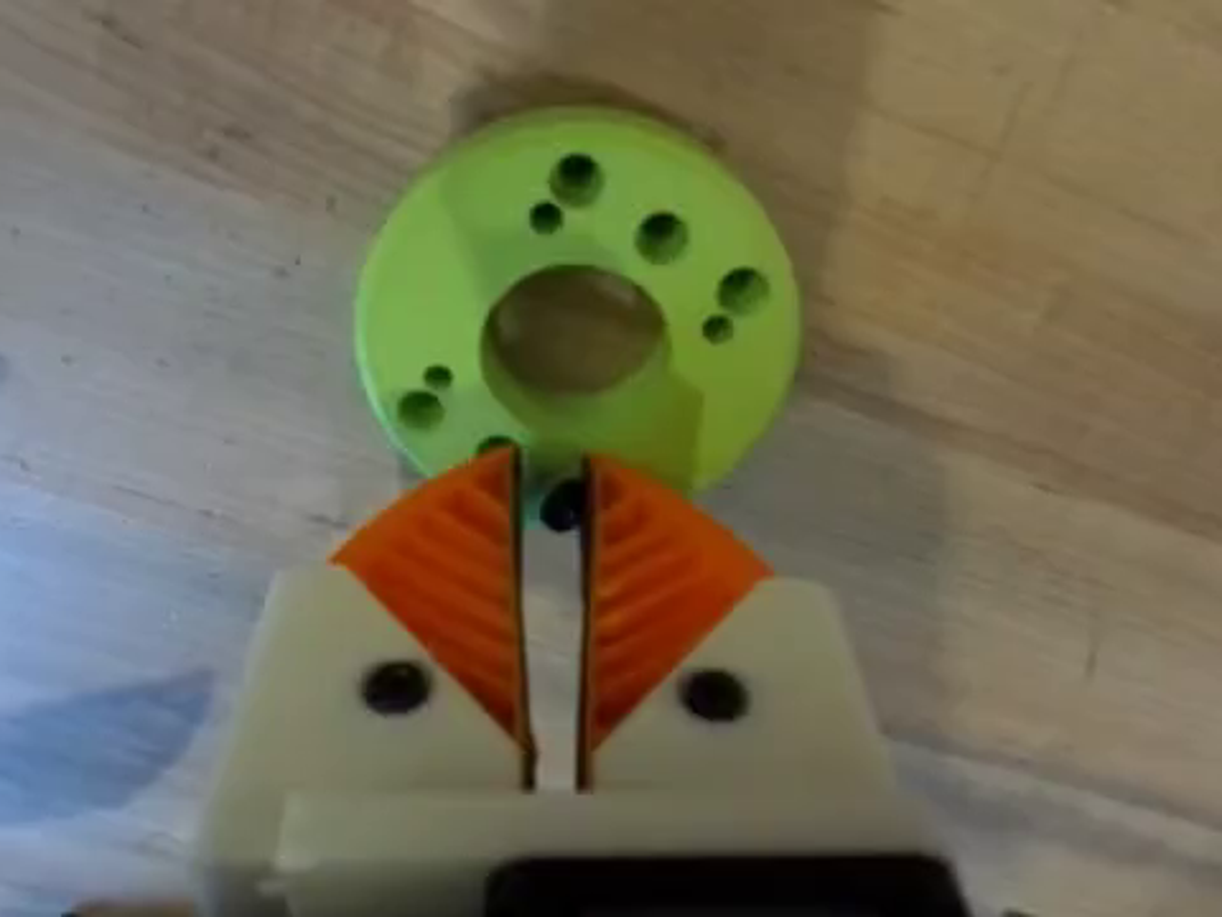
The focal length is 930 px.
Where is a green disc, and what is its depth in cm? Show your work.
Location: (576, 187)
Endpoints: (363, 281), (798, 310)
Size in pixels = √((798 - 363)² + (310 - 281)²) = 436 px
Actual size ≈ 9.4 cm
Distance from the camera = focal length · actual size / size in pixels = 930 · 9.4 / 436 = 20.1 cm
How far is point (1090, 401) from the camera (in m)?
0.211
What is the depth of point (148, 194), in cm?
19.1
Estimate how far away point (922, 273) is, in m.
0.196
